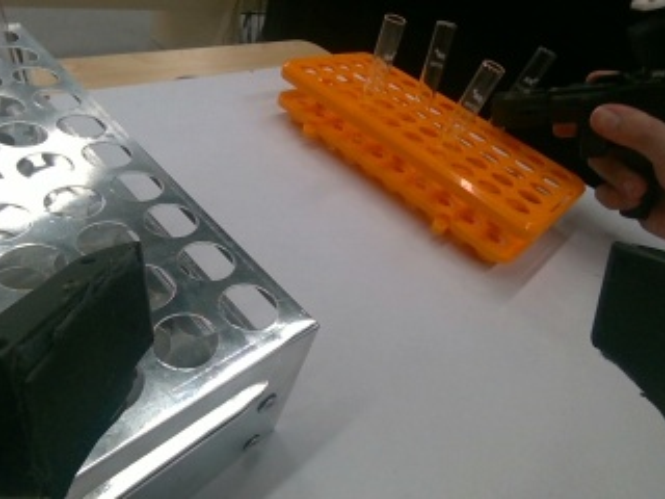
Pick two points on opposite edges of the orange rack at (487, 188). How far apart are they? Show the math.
Real size ≈ 23.6 cm
Opposite edges: (284, 70), (547, 228)
Apparent size = √((547 - 284)² + (228 - 70)²) = 307 px
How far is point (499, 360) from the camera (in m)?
0.255
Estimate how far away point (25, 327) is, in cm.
5.9
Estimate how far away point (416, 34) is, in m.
1.201
